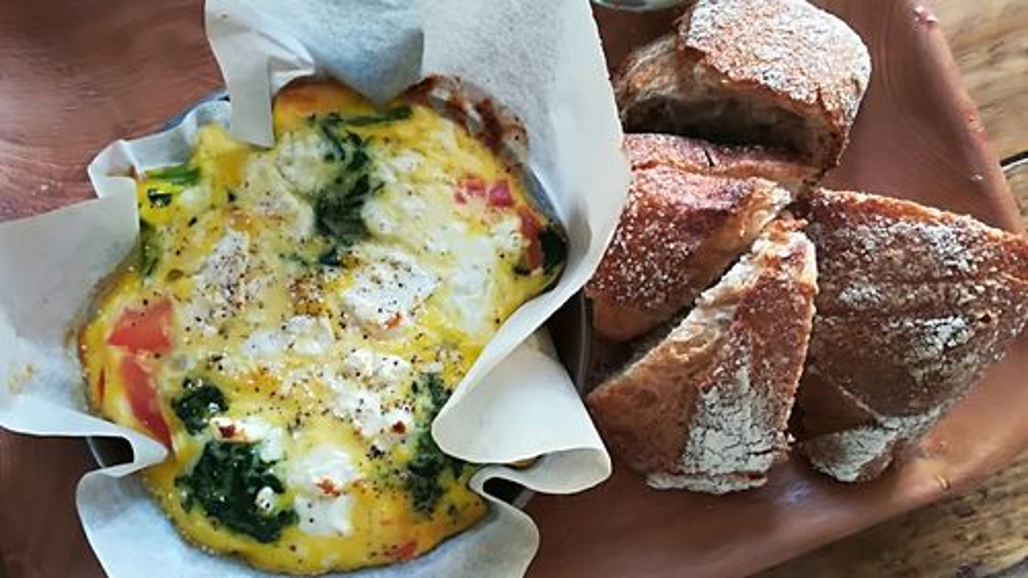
Prompt: In the real world, how wide is the crusty bread slice seen at (718,375) (inches)? Return JSON.
Response: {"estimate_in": 1.9}

Prompt: In this picture, how far from the camera is the red tomato slice seen at (144,398) (inches)? Return JSON.
Response: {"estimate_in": 31.5}

Prompt: Need to know how long the crusty bread slice seen at (718,375) is before moving on. In inches, please. Return JSON.
Response: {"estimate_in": 3.6}

